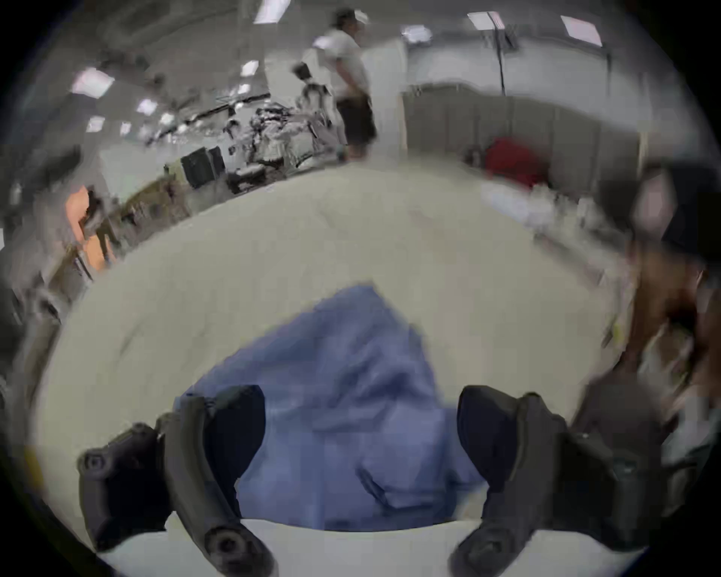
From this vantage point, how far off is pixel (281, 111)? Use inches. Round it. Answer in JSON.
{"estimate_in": 62}
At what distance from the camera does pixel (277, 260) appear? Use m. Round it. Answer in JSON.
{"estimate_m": 0.35}
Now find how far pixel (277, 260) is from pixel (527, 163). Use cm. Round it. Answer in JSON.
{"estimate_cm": 80}
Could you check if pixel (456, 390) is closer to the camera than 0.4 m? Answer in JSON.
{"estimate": true}
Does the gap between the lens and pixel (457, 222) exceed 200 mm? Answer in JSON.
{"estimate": true}
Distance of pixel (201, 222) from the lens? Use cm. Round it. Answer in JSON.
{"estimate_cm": 57}
